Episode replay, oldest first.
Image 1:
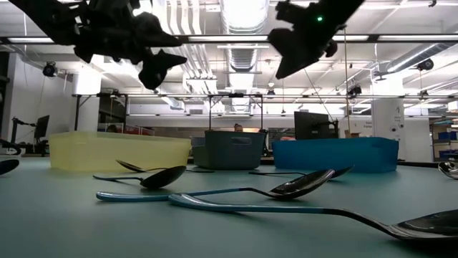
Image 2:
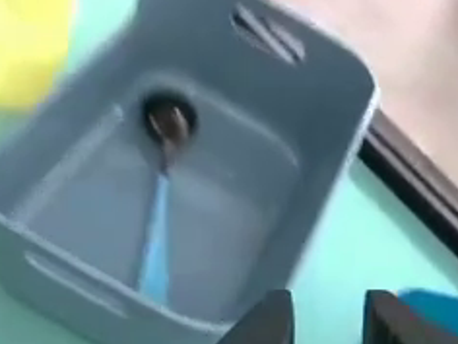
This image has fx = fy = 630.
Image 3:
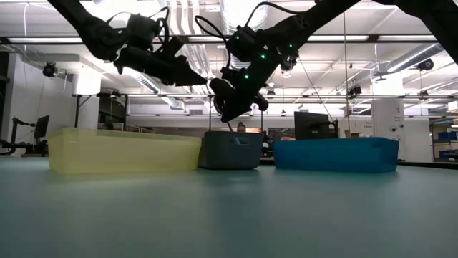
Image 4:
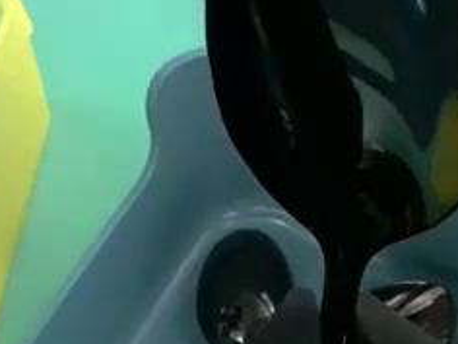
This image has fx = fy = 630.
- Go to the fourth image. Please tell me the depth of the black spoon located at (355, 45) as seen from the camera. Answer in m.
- ~0.08 meters
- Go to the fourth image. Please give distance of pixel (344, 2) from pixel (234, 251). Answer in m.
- ~0.16 meters
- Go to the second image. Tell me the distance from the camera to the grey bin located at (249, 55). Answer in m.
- ~0.38 meters
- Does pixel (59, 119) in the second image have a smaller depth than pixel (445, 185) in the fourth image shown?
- No
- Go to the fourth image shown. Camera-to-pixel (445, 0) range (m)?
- ~0.08 meters
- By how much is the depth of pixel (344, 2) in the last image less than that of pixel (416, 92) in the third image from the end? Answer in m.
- 1.86 meters
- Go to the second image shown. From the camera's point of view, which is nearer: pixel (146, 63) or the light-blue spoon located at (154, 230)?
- The light-blue spoon located at (154, 230)
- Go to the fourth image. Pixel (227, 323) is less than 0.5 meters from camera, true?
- Yes
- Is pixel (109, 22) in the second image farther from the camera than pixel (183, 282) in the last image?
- Yes
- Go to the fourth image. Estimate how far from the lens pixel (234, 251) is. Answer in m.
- ~0.23 meters
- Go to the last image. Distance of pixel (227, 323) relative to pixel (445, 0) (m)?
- ~0.16 meters
